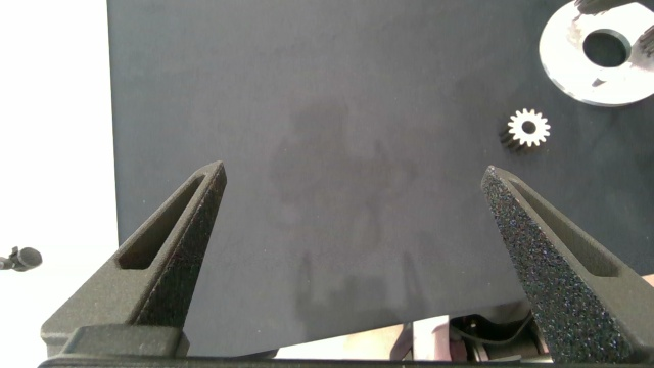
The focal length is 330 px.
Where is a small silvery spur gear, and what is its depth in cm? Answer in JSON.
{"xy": [525, 132], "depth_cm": 35.8}
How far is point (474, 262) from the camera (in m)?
0.349
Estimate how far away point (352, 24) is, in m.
0.421
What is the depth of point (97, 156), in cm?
40.9
